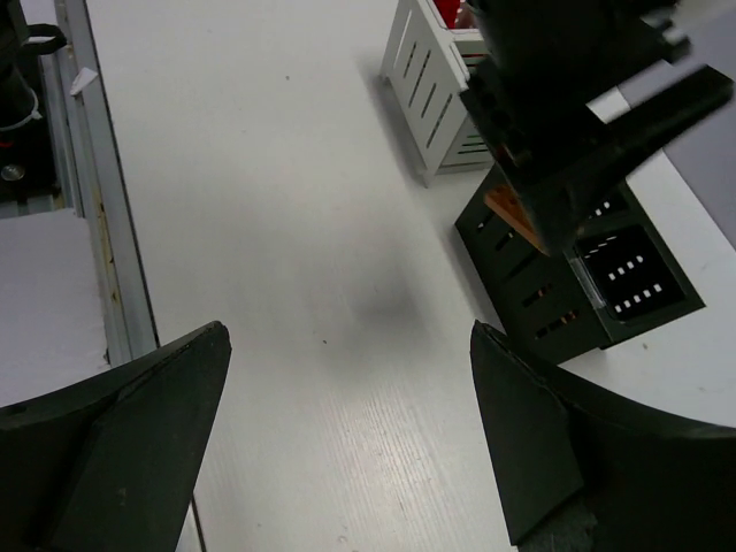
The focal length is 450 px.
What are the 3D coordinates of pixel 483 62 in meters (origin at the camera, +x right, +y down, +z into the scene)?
(0.066, -0.125, 0.255)

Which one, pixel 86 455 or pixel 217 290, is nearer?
pixel 86 455

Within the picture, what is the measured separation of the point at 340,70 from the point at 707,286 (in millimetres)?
539

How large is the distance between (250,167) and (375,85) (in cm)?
21.2

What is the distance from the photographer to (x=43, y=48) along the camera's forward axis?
468 mm

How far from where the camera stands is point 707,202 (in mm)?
605

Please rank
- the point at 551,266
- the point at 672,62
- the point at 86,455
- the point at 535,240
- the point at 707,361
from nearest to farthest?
the point at 86,455 < the point at 672,62 < the point at 535,240 < the point at 551,266 < the point at 707,361

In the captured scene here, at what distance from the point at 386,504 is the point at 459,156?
1.191ft

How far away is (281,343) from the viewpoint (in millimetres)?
422

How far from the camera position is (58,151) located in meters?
0.46

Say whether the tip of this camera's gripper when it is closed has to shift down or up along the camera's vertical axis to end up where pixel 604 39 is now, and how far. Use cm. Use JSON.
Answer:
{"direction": "up", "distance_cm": 12.5}

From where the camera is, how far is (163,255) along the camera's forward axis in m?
0.44

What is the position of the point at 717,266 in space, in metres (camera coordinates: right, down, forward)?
(0.446, -0.021, 0.570)

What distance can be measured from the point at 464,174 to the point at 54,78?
0.48 meters

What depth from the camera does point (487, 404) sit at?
0.426 ft

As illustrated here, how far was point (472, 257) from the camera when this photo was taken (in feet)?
1.64

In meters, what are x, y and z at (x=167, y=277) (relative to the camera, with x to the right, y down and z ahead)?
(-0.191, -0.005, 0.427)

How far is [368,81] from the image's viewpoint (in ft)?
1.93

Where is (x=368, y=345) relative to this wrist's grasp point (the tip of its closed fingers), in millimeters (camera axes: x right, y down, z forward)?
(6, 44, 289)

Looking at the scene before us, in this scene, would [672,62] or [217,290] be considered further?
[217,290]

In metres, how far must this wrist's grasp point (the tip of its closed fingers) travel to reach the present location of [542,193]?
0.13

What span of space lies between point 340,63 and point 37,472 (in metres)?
0.62

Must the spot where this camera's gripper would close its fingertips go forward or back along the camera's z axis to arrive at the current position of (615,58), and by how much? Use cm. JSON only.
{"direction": "forward", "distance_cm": 5.2}

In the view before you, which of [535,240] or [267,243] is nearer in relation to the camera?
[535,240]

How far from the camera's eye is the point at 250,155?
0.50 m

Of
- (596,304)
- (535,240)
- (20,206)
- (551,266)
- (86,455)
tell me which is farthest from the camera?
(20,206)
